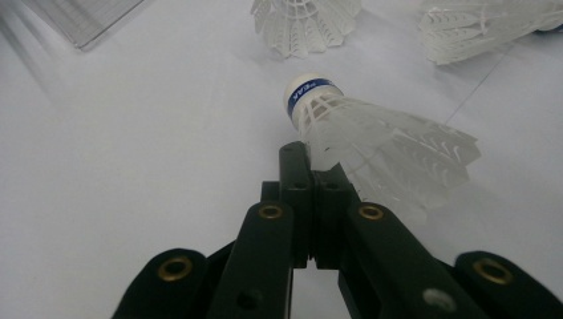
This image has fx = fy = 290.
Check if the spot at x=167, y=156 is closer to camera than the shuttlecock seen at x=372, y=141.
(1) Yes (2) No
(2) No
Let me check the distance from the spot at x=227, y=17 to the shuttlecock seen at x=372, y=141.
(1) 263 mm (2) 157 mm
(2) 157 mm
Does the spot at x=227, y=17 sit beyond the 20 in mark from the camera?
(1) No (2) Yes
(1) No
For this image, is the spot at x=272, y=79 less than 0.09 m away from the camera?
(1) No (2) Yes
(1) No
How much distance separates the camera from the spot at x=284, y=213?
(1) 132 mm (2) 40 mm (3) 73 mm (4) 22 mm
(3) 73 mm
